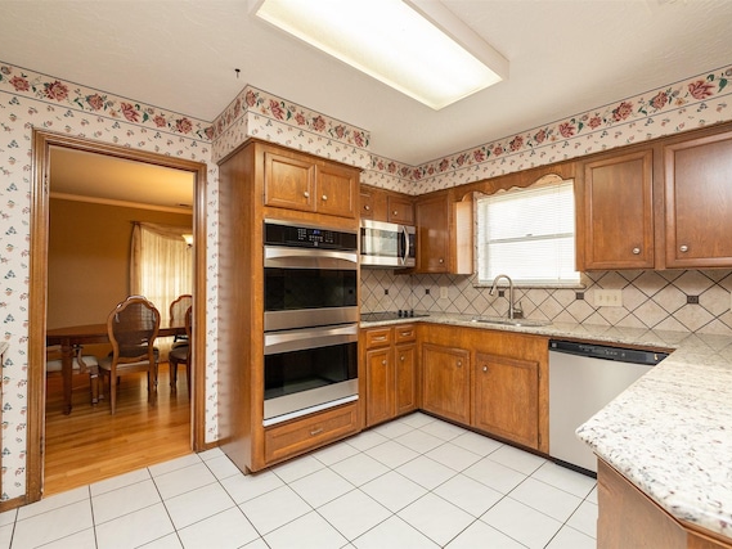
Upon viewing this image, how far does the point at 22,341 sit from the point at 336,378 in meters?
1.88

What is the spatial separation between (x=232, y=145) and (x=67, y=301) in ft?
14.1

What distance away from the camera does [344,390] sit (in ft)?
8.55

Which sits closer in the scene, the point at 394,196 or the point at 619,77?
the point at 619,77

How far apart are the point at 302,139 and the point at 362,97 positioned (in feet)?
1.61

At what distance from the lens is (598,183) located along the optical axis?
7.95 feet

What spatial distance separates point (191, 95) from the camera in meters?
2.23

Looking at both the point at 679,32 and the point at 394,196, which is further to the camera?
the point at 394,196

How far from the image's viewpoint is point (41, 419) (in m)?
1.96

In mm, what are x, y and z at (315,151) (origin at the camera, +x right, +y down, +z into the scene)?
(-366, -886, 2471)

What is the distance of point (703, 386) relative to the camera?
1.11 m

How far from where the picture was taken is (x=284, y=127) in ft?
7.54

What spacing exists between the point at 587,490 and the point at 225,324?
253cm

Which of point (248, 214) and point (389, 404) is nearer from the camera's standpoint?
point (248, 214)

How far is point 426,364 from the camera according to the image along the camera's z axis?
3.14 metres

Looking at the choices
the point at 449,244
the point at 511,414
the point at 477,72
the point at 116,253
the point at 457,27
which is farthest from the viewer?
the point at 116,253

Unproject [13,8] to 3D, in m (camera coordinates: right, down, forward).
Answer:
(-1.58, -1.19, 1.50)

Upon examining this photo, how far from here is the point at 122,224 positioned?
5302mm

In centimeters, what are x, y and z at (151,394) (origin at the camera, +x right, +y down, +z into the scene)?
(-231, 129, 363)

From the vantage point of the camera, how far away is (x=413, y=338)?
3.18m

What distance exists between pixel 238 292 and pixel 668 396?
7.15 ft

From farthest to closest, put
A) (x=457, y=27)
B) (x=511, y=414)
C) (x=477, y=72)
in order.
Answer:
(x=511, y=414)
(x=477, y=72)
(x=457, y=27)

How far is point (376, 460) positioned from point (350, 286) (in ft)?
4.08
